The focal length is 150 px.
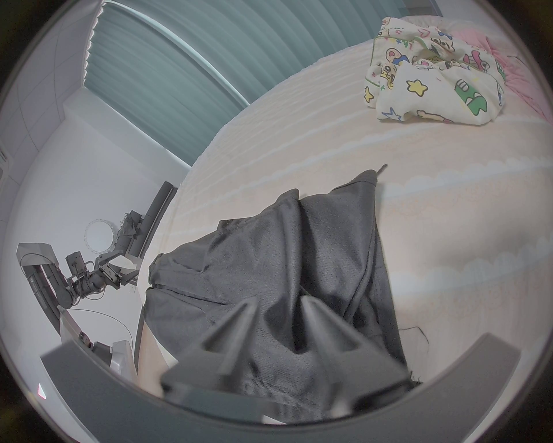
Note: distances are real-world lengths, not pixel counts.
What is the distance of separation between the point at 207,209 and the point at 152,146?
2.540 meters

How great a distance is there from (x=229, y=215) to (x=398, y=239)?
24.5cm

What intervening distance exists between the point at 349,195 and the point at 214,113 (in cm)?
193.0

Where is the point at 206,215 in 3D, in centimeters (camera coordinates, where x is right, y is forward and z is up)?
(-16.9, 34.1, 1.5)

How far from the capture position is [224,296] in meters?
0.169

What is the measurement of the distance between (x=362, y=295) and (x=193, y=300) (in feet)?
0.748

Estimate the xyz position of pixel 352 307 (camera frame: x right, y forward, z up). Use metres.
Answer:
(0.052, 0.086, -0.058)

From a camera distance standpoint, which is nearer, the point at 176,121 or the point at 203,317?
the point at 203,317

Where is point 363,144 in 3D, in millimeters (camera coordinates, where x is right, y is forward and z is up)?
(103, 148, 90)

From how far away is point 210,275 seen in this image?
0.191m

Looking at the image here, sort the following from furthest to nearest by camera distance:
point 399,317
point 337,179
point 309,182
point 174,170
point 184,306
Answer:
point 174,170 > point 184,306 > point 309,182 > point 337,179 > point 399,317

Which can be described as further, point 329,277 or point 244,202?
point 244,202

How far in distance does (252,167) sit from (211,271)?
0.217 metres

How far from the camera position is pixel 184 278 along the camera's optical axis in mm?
244

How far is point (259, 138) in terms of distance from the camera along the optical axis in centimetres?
37.4

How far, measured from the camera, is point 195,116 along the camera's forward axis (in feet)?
4.742

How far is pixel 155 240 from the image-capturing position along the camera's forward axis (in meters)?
0.688

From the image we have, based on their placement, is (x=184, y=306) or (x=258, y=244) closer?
(x=258, y=244)

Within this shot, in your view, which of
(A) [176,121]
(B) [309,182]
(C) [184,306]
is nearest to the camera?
(B) [309,182]

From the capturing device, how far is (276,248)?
14.0cm

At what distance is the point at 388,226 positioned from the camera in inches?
3.94

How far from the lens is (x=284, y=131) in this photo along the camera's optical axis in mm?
298

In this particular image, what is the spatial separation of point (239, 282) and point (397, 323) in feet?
0.484
